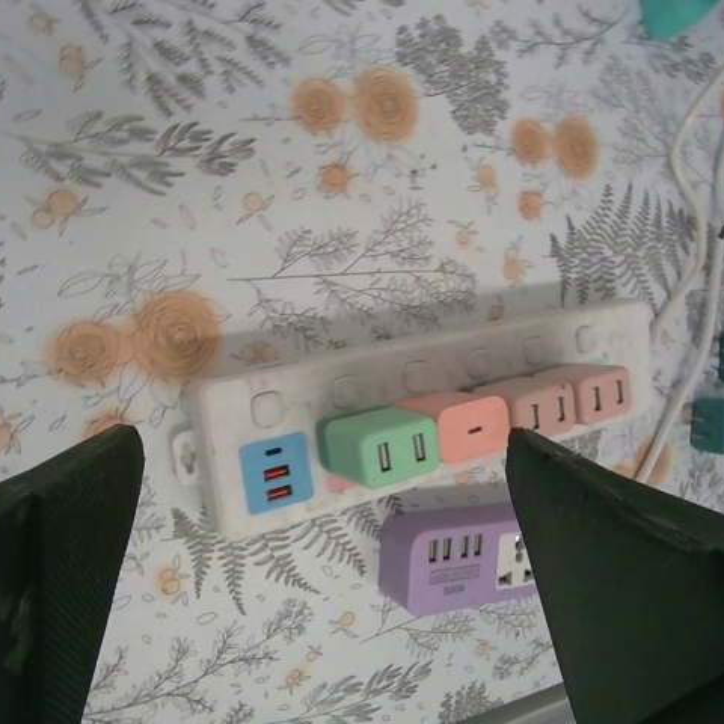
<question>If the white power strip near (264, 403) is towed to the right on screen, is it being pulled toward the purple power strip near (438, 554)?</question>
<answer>yes</answer>
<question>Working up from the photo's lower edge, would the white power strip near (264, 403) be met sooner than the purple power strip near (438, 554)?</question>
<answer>no</answer>
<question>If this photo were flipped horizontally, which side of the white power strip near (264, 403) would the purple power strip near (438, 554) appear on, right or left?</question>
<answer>left</answer>
